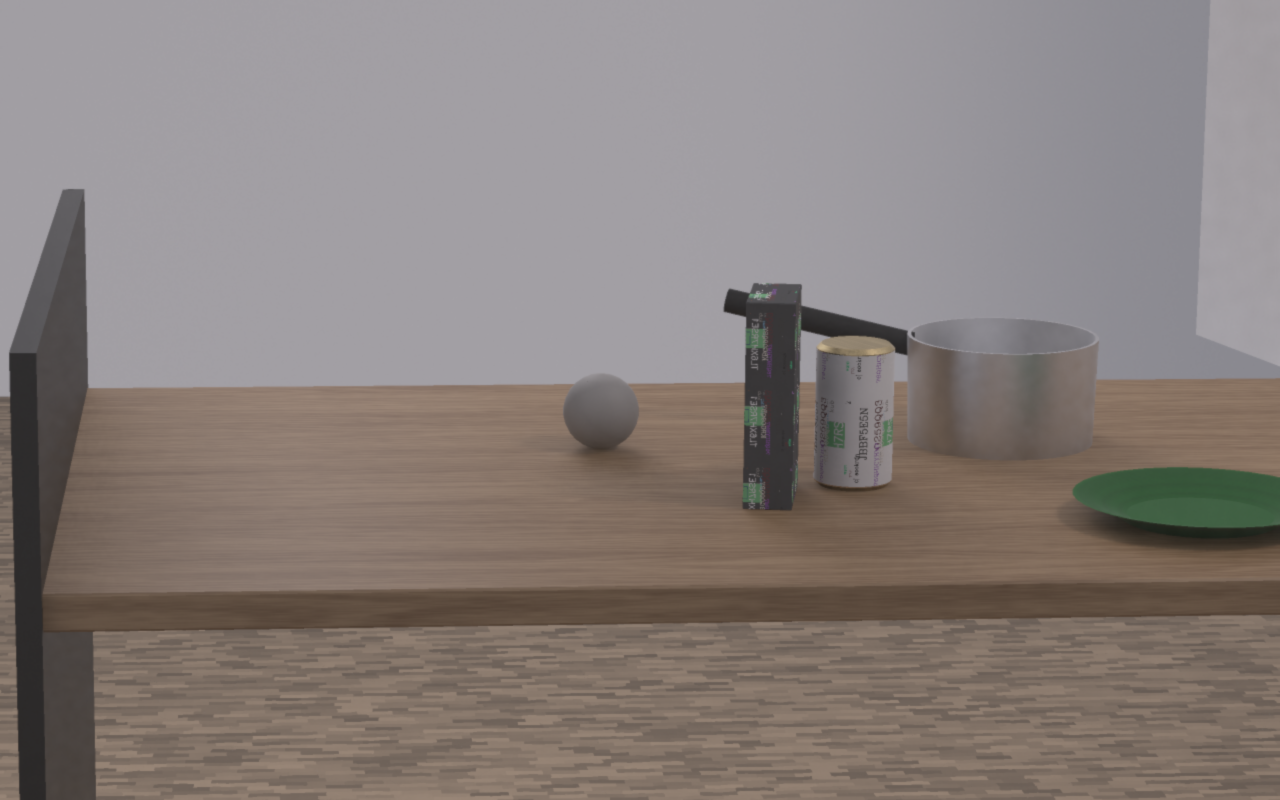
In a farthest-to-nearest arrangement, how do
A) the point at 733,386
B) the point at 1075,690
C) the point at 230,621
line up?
the point at 1075,690 → the point at 733,386 → the point at 230,621

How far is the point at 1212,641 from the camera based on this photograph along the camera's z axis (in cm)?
608.1

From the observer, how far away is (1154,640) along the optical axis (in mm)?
6083

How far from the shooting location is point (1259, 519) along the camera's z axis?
312.3 cm

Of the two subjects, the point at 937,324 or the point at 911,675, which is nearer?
the point at 937,324

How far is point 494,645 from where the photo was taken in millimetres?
6010

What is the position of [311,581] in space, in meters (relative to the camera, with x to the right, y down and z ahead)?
(-0.250, 0.138, 2.912)

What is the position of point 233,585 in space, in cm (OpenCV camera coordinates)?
(-30.8, 14.1, 289.8)

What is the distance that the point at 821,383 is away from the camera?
3.213 meters

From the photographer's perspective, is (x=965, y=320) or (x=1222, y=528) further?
(x=965, y=320)

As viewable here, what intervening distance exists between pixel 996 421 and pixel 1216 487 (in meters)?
0.221

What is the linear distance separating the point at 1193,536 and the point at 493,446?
650mm

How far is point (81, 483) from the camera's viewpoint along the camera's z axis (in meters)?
3.215

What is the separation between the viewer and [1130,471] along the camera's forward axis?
322.0cm

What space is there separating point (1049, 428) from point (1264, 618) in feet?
9.748

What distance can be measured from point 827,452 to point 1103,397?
47.7cm

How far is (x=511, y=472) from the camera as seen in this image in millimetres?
3273
